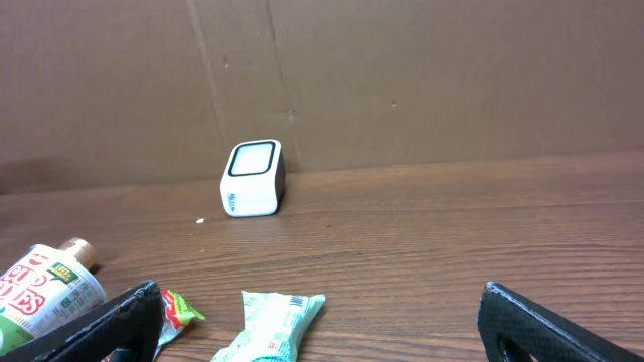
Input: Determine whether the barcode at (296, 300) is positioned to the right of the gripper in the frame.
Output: No.
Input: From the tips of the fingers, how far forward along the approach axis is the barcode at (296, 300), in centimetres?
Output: Around 15.6cm.
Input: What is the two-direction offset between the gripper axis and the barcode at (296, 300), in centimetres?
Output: Left: 2.2cm and down: 15.5cm.
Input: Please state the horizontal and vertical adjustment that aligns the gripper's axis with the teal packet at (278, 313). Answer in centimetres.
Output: Left: 3.7cm and down: 15.6cm.
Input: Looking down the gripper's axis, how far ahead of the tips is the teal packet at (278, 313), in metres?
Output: Around 0.141m.
